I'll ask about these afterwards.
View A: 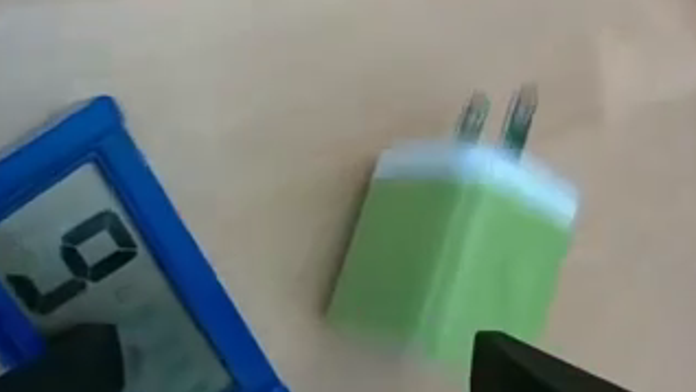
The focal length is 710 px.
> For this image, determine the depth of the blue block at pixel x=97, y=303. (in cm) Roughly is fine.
About 10 cm
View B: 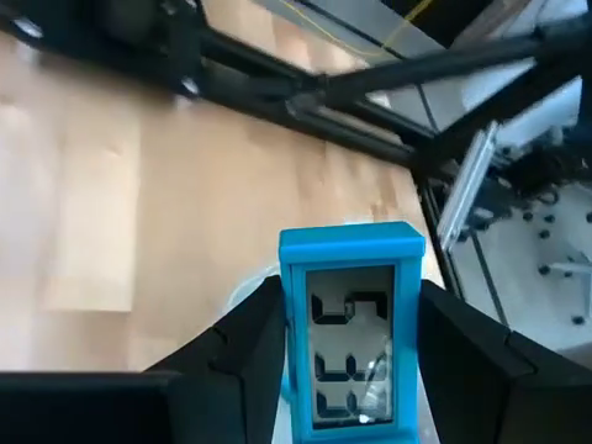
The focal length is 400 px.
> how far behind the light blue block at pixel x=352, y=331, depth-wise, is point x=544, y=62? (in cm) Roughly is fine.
About 28 cm
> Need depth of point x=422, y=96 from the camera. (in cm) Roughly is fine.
About 269 cm
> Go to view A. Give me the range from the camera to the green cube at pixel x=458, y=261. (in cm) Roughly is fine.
About 13 cm
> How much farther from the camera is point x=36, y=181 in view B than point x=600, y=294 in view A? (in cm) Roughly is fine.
7 cm
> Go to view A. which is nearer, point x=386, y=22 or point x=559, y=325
Point x=386, y=22
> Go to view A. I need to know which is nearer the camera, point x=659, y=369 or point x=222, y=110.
Point x=222, y=110
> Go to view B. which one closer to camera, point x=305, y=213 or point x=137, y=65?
Point x=137, y=65
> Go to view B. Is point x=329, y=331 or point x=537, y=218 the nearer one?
Point x=329, y=331
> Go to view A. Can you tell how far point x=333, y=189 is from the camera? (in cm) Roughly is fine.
About 13 cm
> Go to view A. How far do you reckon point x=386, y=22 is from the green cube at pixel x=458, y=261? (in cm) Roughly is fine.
About 5 cm
